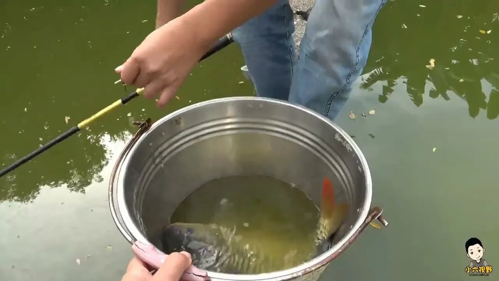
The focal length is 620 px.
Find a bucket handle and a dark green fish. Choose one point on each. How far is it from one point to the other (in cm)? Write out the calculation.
Bucket handle: at (138, 245), depth ≈ 71.5 cm
Dark green fish: at (252, 243), depth ≈ 92.0 cm
Gap in the image plane ≈ 13.6 cm
Depth gap = 92.0 − 71.5 = 20.5 cm
Total distance = √(gap in the image plane² + depth gap²) = √(13.6² + 20.5²) = 24.6 cm
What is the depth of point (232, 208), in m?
0.986
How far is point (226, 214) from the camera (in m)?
0.978
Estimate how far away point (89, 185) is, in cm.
109.3
